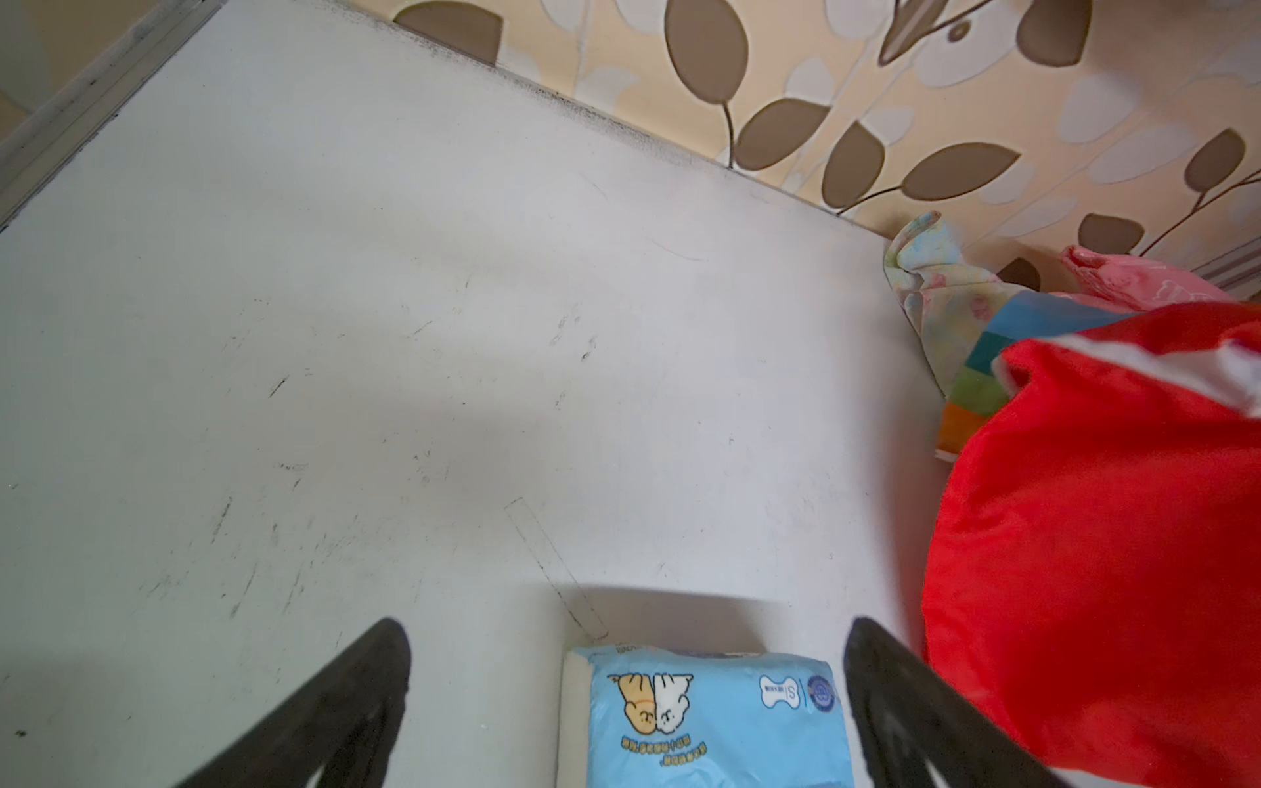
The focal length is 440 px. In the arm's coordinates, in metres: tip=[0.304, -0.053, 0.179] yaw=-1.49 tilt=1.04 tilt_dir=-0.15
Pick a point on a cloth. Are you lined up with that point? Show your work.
Cloth: pixel (1092, 581)
Going straight down, the gripper lands at: (507, 660)
Offset right in the image ~ 0.359 m
Offset up in the image ~ 0.039 m
Image right, in the arm's axes = (cos(yaw), sin(yaw)) = (cos(-1.49), sin(-1.49)) = (0.081, -0.997)
Image up, in the arm's axes = (-sin(yaw), cos(yaw)) = (0.997, 0.081)
Move = offset right * image right + offset up * image up = 0.359 * (0.081, -0.997) + 0.039 * (0.997, 0.081) = (0.068, -0.355) m
Goal = tip + move = (0.304, -0.053) + (0.068, -0.355) = (0.372, -0.408) m
Distance to move = sqrt(0.068**2 + (-0.355)**2) = 0.361 m
Lined up (within 0.02 m)? 0.361 >= 0.02, so no
